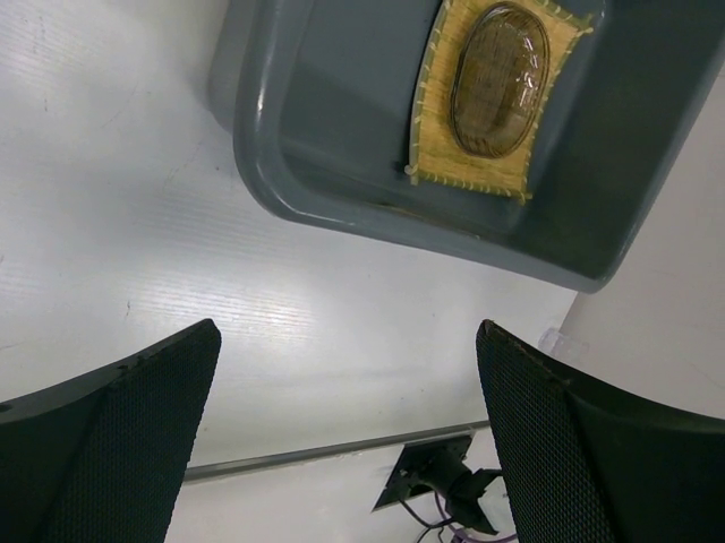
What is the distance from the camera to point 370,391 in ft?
1.883

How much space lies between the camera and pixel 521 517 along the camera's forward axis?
105mm

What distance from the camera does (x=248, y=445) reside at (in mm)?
475

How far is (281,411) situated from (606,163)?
48.7 cm

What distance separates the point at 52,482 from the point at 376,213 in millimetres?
210

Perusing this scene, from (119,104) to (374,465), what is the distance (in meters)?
0.552

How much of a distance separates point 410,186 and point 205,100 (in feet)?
0.721

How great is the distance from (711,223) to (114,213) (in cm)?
89.1

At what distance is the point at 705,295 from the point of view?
745 millimetres

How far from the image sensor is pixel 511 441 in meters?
0.111

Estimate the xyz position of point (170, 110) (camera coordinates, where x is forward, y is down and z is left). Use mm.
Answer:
(302, -113, 131)

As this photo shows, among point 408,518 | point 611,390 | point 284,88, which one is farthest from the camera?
point 408,518

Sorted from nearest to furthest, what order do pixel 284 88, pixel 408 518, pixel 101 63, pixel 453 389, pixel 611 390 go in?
pixel 611 390 → pixel 284 88 → pixel 101 63 → pixel 453 389 → pixel 408 518

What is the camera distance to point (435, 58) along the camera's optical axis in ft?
1.351

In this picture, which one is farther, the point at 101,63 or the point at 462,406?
the point at 462,406

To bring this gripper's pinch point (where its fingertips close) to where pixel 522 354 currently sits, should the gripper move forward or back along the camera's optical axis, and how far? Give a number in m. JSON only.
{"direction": "back", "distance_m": 0.042}

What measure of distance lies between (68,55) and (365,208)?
195 mm

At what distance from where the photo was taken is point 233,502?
0.486m

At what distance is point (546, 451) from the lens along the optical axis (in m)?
0.090

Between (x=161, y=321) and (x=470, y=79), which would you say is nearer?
(x=161, y=321)

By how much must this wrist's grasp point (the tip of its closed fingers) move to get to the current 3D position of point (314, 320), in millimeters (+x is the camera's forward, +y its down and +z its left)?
(314, 30, 44)

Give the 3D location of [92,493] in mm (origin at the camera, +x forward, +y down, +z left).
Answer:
(80, 40, 49)

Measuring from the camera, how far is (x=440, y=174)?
0.468 m

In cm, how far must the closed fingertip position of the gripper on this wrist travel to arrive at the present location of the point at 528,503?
7.5

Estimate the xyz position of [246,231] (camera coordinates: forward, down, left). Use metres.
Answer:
(0.374, -0.037, 0.098)

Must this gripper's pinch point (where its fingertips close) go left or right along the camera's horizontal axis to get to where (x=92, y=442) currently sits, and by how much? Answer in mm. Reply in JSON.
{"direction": "left", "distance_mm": 43}

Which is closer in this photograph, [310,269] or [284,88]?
[284,88]
